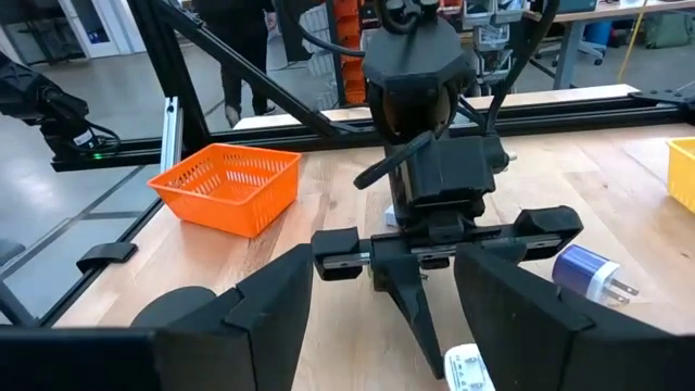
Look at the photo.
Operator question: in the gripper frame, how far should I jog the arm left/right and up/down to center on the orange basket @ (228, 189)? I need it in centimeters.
Left by 18.0 centimeters, down by 10.6 centimeters
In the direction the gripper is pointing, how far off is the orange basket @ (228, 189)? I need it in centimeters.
36.4 centimeters
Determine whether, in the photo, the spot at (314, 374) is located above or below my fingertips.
Below
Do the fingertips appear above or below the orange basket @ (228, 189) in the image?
Below
